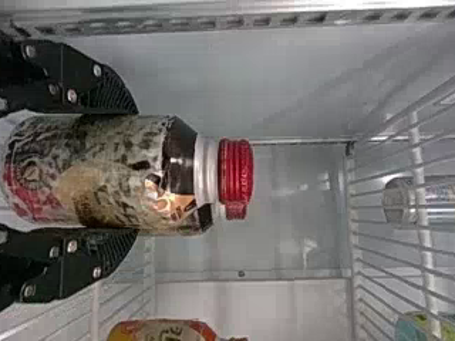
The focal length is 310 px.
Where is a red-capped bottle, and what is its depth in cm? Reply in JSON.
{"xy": [100, 171], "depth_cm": 15.0}
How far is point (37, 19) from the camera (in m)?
0.15
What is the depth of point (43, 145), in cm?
15.7
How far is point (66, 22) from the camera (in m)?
0.15
